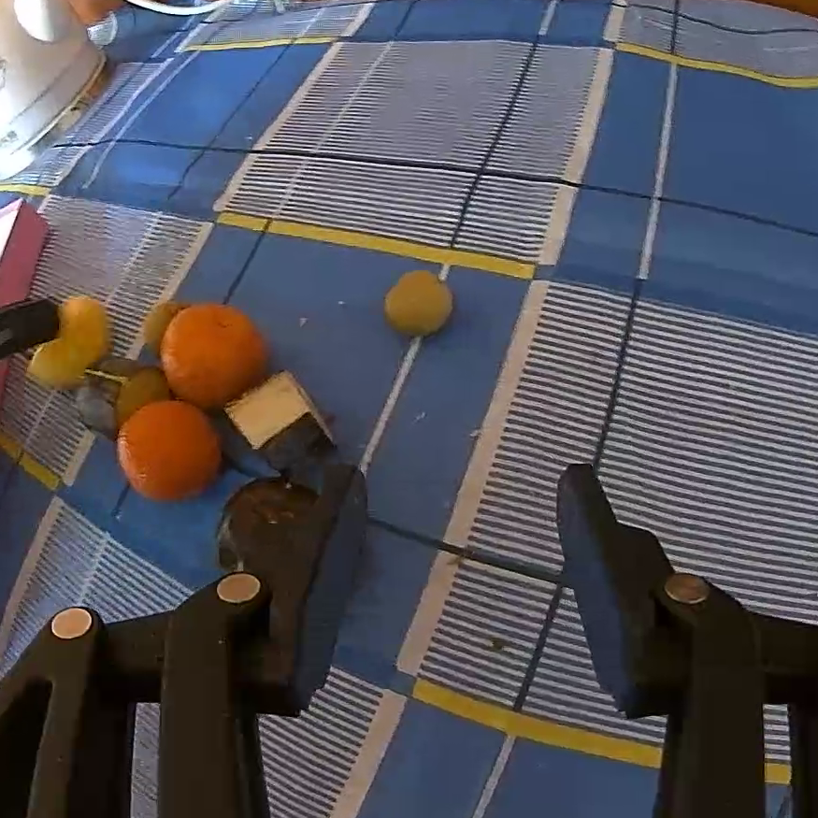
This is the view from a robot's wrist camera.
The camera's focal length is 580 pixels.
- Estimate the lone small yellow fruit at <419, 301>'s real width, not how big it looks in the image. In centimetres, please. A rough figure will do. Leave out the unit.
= 3
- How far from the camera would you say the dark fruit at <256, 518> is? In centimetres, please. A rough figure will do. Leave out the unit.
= 17
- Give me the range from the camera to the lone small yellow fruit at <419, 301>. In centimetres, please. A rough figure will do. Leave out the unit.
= 21
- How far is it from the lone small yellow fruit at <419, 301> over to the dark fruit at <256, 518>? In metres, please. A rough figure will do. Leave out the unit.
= 0.10
